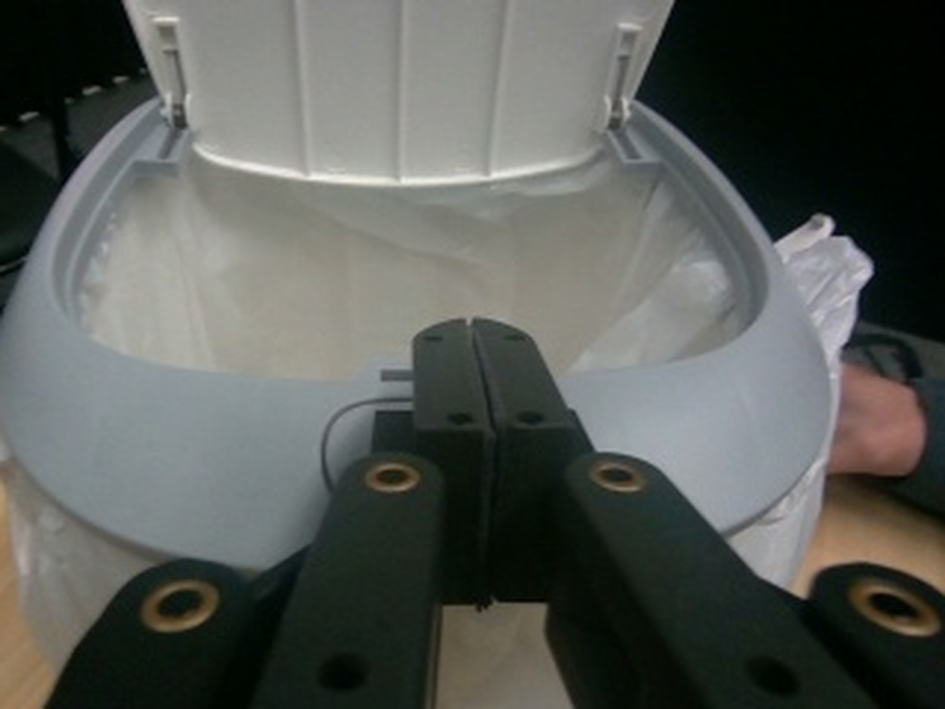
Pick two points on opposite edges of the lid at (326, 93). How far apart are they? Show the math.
Actual span ≈ 15.4 cm
Edges: (160, 93), (633, 93)
Apparent span = 633 − 160 = 473 px
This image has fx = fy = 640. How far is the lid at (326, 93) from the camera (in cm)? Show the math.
Depth = focal length × actual span ÷ apparent span = 640 × 15.4 ÷ 473 = 20.8 cm
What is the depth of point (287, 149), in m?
0.22
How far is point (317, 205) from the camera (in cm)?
25.5
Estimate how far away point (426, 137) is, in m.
0.22
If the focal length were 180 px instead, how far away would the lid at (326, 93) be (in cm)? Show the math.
Depth = focal length × actual span ÷ apparent span = 180 × 15.4 ÷ 473 = 5.9 cm
